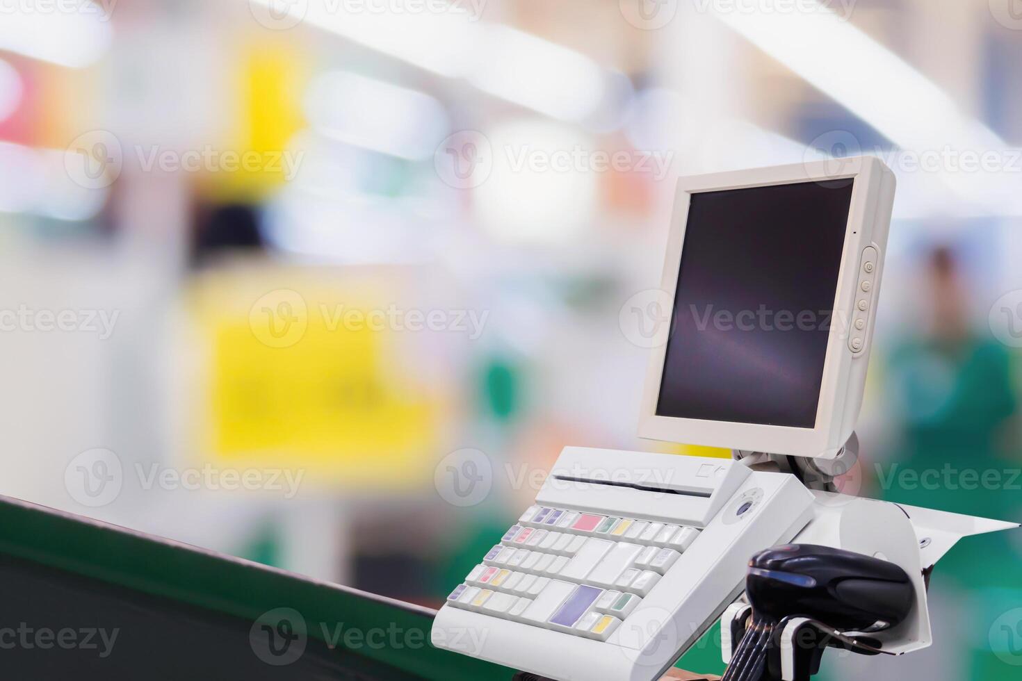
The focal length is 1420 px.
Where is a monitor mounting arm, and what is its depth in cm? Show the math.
Location: (806, 465)
Endpoints: (735, 459), (854, 465)
Span in the image = sqrt((854 - 735)^2 + (465 - 459)^2) = 119 px
Actual span ≈ 9.2 cm
Distance = focal length * actual span / span in the image = 1420 * 9.2 / 119 = 109.8 cm
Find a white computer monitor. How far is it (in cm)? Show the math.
Location: (769, 306)
Endpoints: (723, 445), (821, 161)
Span in the image = sqrt((821 - 723)^2 + (445 - 161)^2) = 300 px
Actual span ≈ 23.4 cm
Distance = focal length * actual span / span in the image = 1420 * 23.4 / 300 = 110.8 cm
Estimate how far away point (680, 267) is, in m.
1.190
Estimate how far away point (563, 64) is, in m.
1.650
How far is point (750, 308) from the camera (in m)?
1.124
